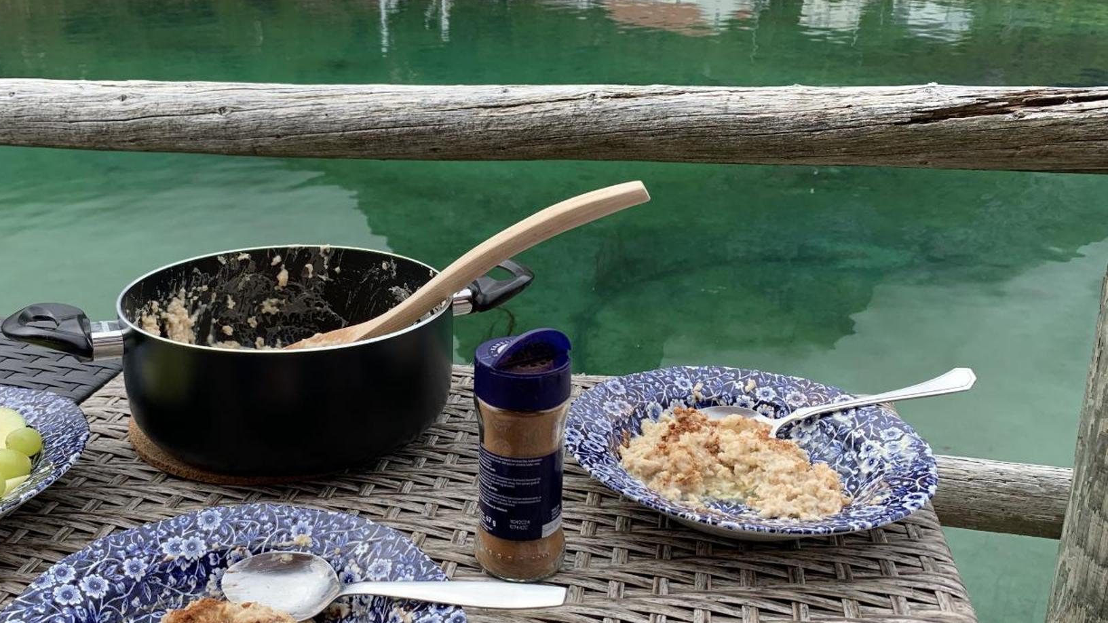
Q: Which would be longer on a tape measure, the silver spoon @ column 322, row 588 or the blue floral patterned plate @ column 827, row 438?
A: my pick is the blue floral patterned plate
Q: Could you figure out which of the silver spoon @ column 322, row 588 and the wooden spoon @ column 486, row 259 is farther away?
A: The more distant is the wooden spoon.
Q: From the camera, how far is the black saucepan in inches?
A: The depth is 27.1 in.
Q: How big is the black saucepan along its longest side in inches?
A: That's around 12.2 in.
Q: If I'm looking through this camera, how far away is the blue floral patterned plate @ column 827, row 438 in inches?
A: 30.4 in from the camera.
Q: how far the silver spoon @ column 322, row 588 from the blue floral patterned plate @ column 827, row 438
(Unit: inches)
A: Close to 13.8 in.
